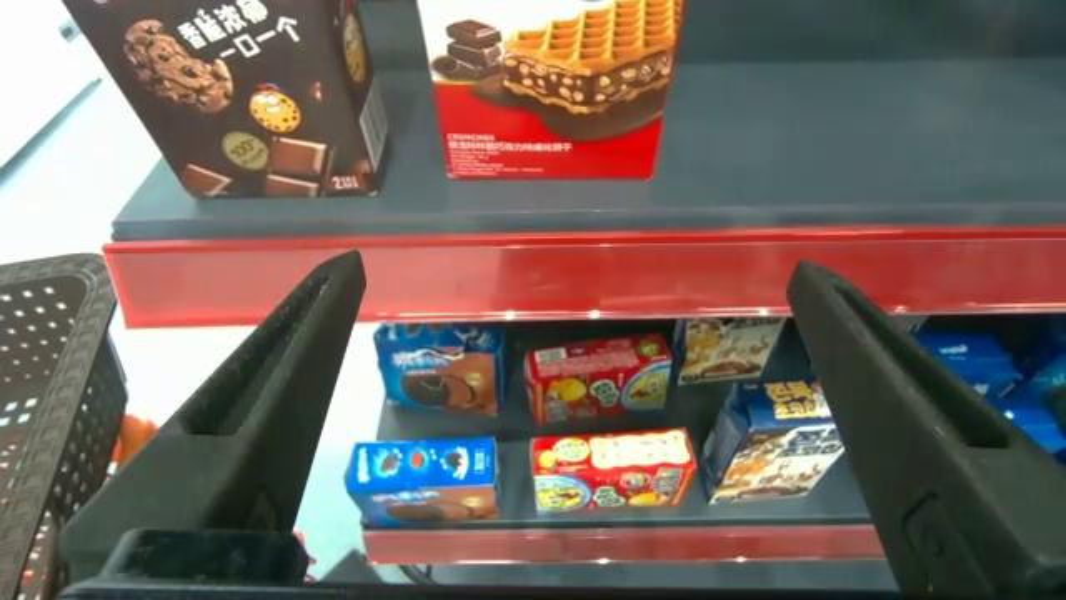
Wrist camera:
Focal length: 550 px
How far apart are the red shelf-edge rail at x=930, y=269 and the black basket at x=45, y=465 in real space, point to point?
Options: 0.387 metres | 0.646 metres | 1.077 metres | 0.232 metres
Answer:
0.387 metres
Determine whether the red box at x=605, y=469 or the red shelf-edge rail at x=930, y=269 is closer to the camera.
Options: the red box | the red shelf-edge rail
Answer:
the red shelf-edge rail
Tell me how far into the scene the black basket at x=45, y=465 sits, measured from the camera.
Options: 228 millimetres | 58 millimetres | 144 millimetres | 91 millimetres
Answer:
228 millimetres
